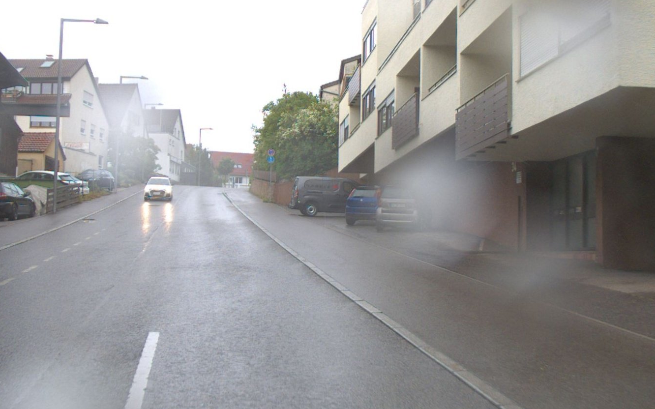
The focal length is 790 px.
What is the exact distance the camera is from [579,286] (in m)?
12.5

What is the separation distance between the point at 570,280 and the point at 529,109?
357 cm

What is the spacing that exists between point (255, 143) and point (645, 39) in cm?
4646

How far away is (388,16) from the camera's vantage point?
1336 inches

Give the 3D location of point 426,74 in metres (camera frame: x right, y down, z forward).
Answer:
(3.10, -3.91, 24.95)

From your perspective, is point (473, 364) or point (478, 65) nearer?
point (473, 364)

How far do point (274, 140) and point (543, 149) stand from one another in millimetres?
35394

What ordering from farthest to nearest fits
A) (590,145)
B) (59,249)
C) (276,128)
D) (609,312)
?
(276,128), (59,249), (590,145), (609,312)

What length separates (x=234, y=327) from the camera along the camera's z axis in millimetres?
8924

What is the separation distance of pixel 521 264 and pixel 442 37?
954cm

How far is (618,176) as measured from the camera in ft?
53.2

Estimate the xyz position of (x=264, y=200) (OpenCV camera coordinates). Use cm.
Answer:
(-399, -24, 5064)

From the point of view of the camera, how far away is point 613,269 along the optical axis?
15956mm

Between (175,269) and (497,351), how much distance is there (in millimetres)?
8799

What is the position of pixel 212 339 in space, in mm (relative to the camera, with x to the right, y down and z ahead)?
(-1182, 1322, 8181)

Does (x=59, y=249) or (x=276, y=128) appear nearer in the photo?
(x=59, y=249)

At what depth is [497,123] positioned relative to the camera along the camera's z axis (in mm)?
17197

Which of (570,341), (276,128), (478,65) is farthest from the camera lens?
(276,128)

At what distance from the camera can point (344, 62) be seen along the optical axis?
66.0m

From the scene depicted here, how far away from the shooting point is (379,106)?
3312 centimetres

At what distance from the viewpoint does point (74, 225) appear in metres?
28.7

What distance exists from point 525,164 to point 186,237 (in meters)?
10.1

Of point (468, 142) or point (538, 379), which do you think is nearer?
point (538, 379)
